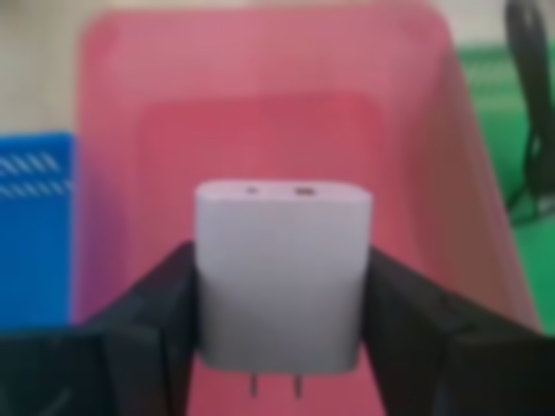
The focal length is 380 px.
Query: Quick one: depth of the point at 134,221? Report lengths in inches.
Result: 8.3 inches.
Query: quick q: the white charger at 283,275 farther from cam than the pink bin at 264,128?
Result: Nope.
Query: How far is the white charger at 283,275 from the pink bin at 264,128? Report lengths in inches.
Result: 6.7 inches.
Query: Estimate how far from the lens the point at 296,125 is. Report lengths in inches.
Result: 9.7 inches.
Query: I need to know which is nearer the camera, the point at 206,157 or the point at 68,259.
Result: The point at 68,259.
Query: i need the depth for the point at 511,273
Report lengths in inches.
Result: 6.7 inches.
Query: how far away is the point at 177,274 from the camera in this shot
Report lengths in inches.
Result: 3.2 inches.
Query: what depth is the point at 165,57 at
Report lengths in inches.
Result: 8.1 inches.
